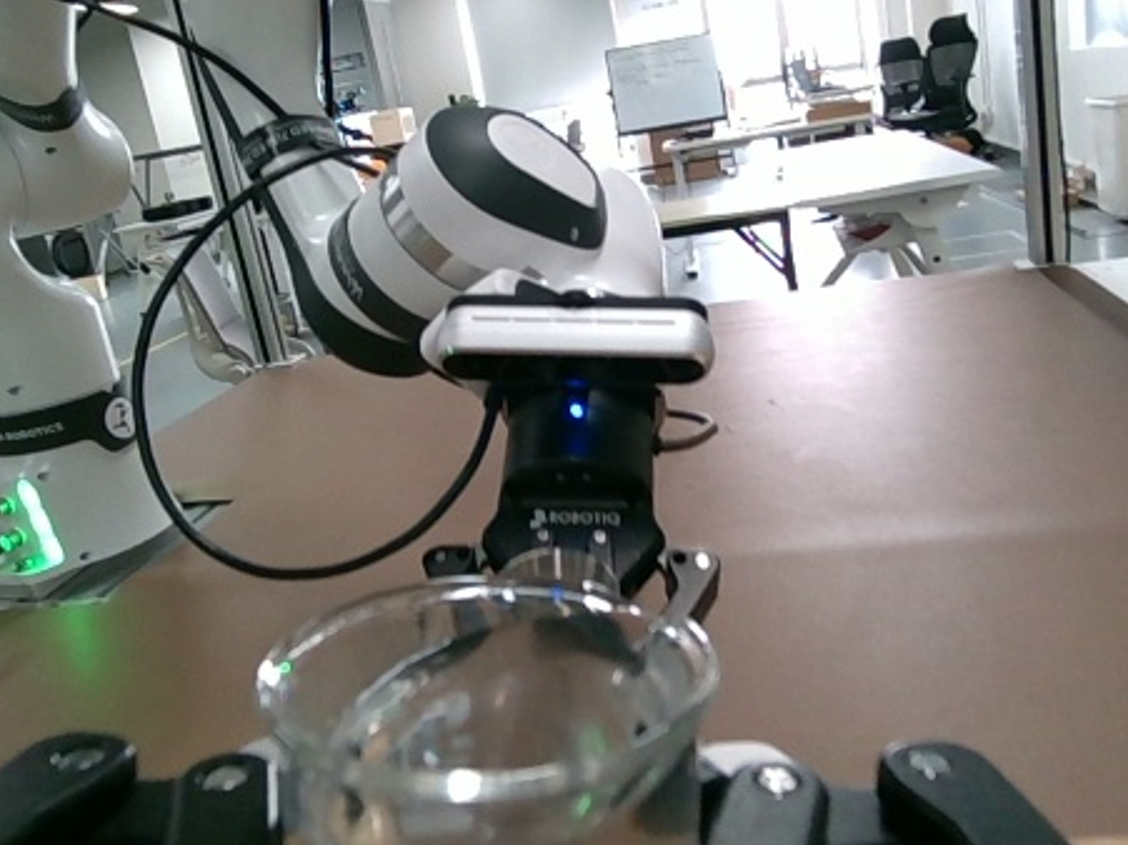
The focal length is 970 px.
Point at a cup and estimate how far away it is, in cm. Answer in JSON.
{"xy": [448, 838], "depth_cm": 10.3}
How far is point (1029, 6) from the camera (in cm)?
120.3
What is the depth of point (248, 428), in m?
1.179
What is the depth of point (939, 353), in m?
1.019
